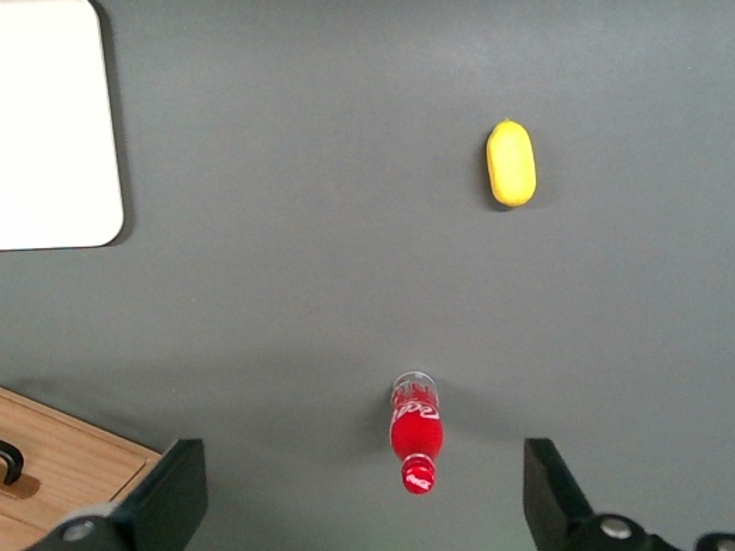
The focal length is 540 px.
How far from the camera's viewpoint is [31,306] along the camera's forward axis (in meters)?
0.631

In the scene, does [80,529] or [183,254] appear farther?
[183,254]

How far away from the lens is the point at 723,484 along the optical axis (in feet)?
2.119

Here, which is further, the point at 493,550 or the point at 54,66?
the point at 493,550

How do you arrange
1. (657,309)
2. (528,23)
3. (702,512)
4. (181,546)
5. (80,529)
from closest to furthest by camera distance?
(80,529) < (181,546) < (528,23) < (657,309) < (702,512)

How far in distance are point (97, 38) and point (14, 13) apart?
86mm

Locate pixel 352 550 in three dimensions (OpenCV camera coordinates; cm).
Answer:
(-1.8, 34.4, 68.1)

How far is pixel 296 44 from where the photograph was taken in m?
0.564

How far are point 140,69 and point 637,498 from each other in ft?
2.495

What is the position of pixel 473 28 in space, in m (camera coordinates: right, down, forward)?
(0.111, -0.258, 0.553)

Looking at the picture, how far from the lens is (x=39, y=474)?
0.561m

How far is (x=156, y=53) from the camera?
571 mm

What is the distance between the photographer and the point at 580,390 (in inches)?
24.75

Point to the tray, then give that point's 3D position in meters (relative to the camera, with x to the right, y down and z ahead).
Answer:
[21,122], at (-0.369, -0.164, 0.587)

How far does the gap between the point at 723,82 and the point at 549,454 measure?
599mm

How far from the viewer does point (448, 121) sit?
0.572 m

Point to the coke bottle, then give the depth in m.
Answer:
[415,425], 0.514 m

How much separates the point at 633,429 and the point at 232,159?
1.845 feet

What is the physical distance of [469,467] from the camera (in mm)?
653
